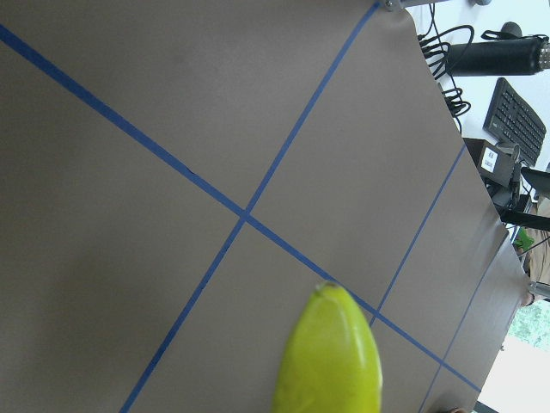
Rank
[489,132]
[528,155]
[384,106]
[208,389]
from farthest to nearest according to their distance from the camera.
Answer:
1. [528,155]
2. [489,132]
3. [384,106]
4. [208,389]

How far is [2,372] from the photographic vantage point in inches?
14.34

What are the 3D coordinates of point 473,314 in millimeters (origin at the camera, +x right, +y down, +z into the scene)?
(541, 289, 1084)

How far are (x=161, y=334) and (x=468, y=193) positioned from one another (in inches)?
28.81

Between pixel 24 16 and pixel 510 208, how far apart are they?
1.331 meters

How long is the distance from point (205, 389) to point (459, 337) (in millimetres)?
789

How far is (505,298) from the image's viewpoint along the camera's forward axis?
48.11 inches

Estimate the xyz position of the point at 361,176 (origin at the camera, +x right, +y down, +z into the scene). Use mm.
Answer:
(137, -50, 635)

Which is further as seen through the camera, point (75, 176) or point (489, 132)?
point (489, 132)

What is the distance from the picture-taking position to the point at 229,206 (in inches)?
19.09

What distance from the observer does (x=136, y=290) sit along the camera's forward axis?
0.431 m

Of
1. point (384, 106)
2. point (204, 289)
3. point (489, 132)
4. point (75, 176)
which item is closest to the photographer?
point (75, 176)

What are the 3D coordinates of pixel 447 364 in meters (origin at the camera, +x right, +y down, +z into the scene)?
(0.451, 0.409, 1.043)

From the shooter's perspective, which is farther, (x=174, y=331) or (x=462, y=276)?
(x=462, y=276)

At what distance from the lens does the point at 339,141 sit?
0.584m

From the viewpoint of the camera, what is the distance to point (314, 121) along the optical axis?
1.780 ft

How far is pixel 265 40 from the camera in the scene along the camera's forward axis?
46.5 centimetres

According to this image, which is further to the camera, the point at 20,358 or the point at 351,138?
the point at 351,138

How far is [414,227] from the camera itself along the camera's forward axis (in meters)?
0.776

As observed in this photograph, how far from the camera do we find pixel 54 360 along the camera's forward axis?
1.287ft

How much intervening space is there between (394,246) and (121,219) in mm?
511

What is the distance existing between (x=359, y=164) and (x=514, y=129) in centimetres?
83.4

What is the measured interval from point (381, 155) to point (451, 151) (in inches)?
9.10
